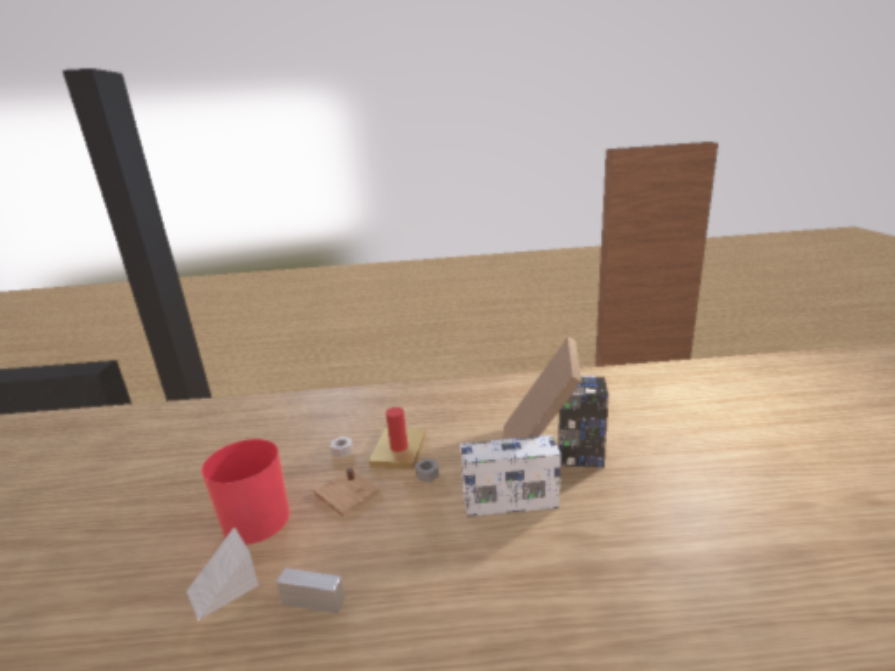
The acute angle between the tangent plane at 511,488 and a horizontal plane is 90 degrees.
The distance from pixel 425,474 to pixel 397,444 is 3 inches.
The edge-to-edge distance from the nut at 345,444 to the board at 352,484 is 2 inches.
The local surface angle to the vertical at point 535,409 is 31 degrees.
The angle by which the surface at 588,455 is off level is 90 degrees.
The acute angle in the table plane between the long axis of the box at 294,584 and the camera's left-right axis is 13 degrees.
